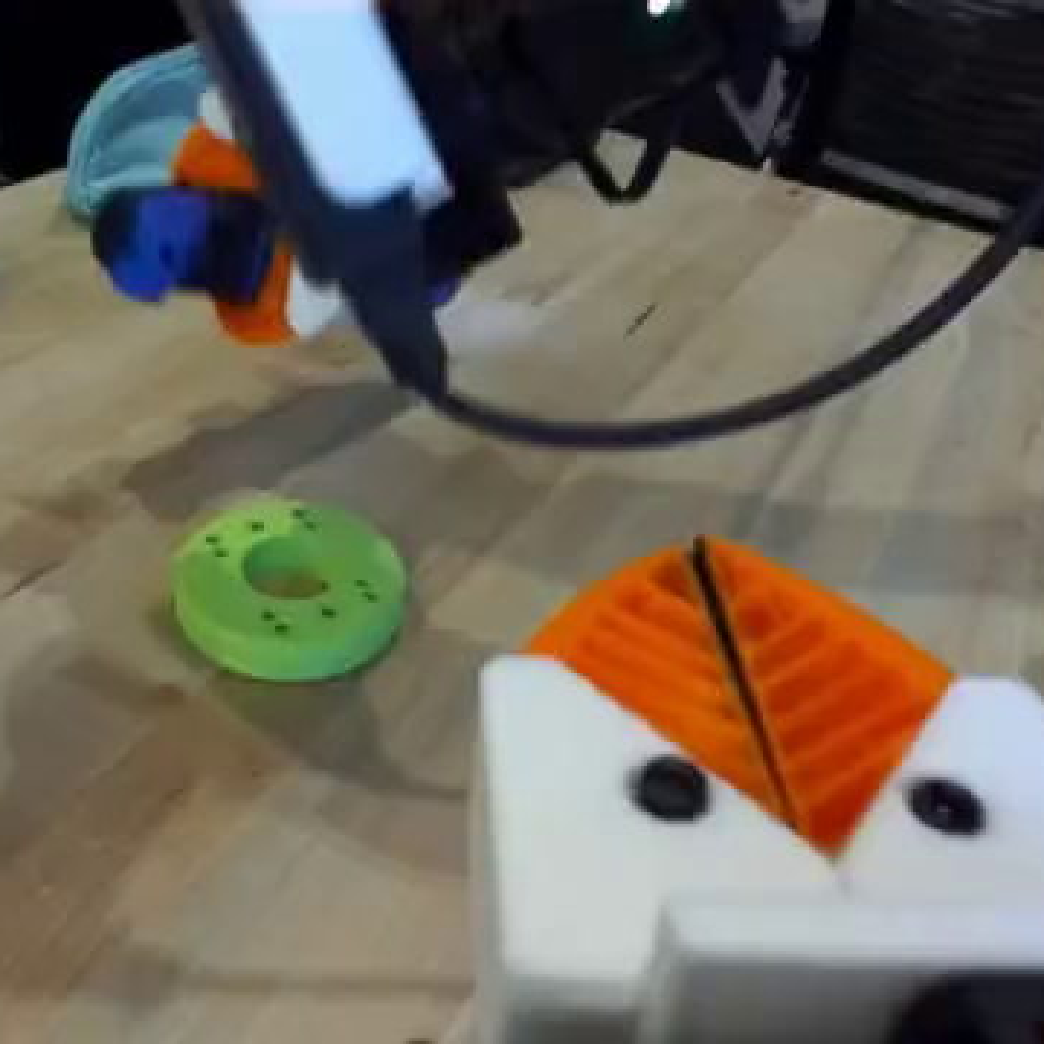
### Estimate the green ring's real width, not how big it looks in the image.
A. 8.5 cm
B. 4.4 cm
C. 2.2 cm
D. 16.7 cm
A.

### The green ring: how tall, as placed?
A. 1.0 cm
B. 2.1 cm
B.

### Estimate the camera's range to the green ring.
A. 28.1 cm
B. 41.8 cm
B.

